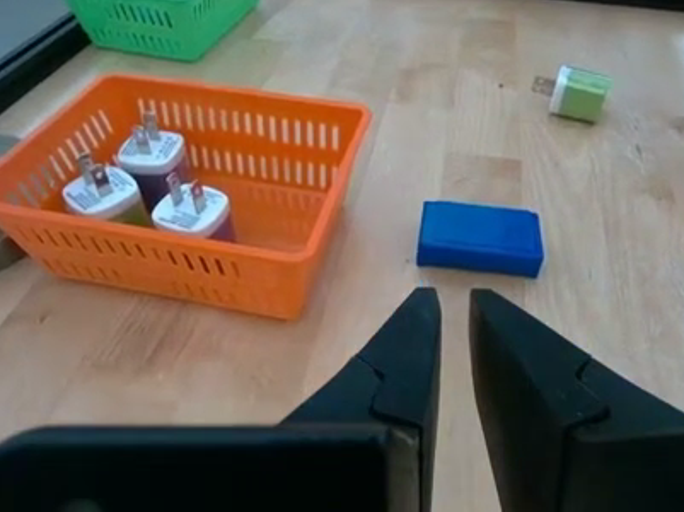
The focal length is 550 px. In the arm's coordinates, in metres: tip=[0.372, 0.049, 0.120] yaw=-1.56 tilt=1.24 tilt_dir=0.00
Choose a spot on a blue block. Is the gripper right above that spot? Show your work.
Blue block: pixel (476, 238)
Going straight down, the gripper lands: below the picture
Gap right in the picture ~ 0.031 m
Gap up in the picture ~ 0.133 m
Picture right, in the arm's axes = (cos(yaw), sin(yaw)) = (cos(-1.56), sin(-1.56)) = (0.011, -1.000)
Picture up, in the arm's axes = (-sin(yaw), cos(yaw)) = (1.000, 0.011)
Move = gap right * picture right + gap up * picture up = 0.031 * (0.011, -1.000) + 0.133 * (1.000, 0.011) = (0.133, -0.030) m
Target = tip + move = (0.372, 0.049) + (0.133, -0.030) = (0.505, 0.019) m
Length of the move = sqrt(0.133**2 + (-0.030)**2) = 0.136 m
Lined up (within 0.02 m)? 0.136 >= 0.02, so no
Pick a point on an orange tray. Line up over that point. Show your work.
Orange tray: pixel (272, 142)
Going straight down, the gripper lands: below the picture
Gap right in the picture ~ -0.078 m
Gap up in the picture ~ 0.185 m
Picture right, in the arm's axes = (cos(yaw), sin(yaw)) = (cos(-1.56), sin(-1.56)) = (0.011, -1.000)
Picture up, in the arm's axes = (-sin(yaw), cos(yaw)) = (1.000, 0.011)
Move = gap right * picture right + gap up * picture up = -0.078 * (0.011, -1.000) + 0.185 * (1.000, 0.011) = (0.184, 0.080) m
Target = tip + move = (0.372, 0.049) + (0.184, 0.080) = (0.556, 0.129) m
Length of the move = sqrt(0.184**2 + 0.080**2) = 0.201 m
Lined up before the move (within 0.02 m)? 0.201 >= 0.02, so no
